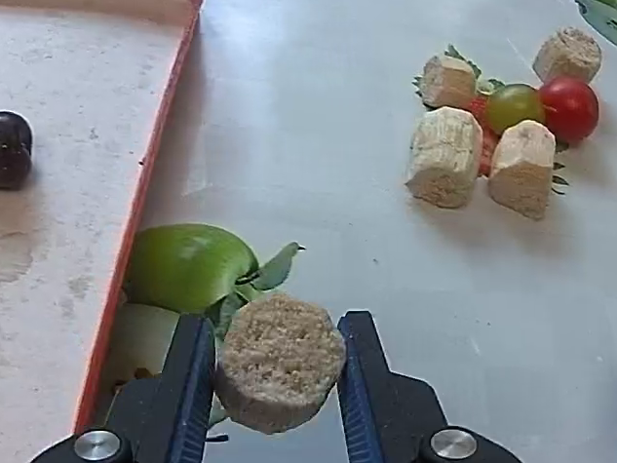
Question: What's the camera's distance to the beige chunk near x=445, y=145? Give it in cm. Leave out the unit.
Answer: 22.3

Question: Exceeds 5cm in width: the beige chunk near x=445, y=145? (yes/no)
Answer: No.

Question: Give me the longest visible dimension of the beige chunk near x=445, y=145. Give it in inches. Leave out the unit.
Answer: 1.6

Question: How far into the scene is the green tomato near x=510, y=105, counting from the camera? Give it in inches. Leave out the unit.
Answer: 10.0

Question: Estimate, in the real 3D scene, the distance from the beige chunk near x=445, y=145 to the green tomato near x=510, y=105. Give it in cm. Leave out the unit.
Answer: 5.4

